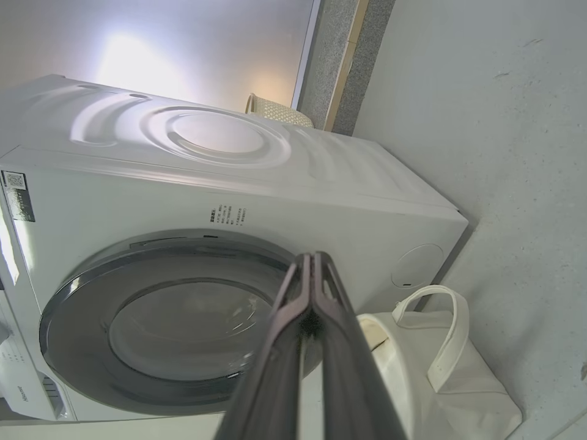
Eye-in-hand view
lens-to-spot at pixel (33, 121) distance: 43.3 centimetres
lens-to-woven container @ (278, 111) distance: 106.0 centimetres
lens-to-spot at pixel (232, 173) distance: 45.1 centimetres
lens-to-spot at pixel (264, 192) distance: 43.4 centimetres
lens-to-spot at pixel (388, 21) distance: 91.4 centimetres
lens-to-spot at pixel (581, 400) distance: 34.1 centimetres
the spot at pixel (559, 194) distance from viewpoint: 40.4 centimetres
